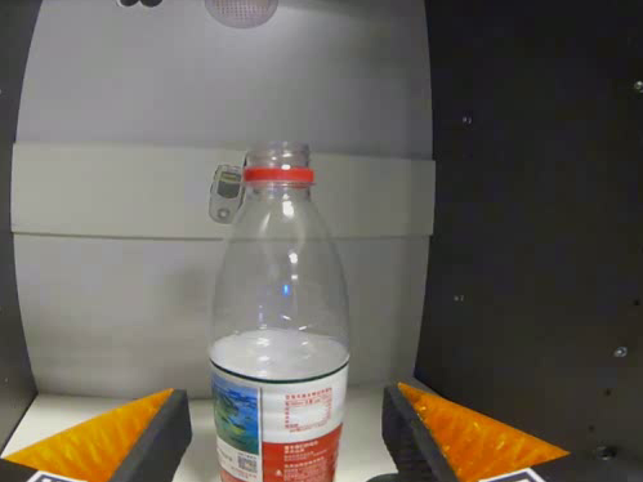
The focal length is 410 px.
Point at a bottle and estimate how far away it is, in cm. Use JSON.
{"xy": [278, 355], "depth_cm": 15.1}
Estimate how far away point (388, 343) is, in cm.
34.5
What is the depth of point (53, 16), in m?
0.278
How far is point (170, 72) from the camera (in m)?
0.301
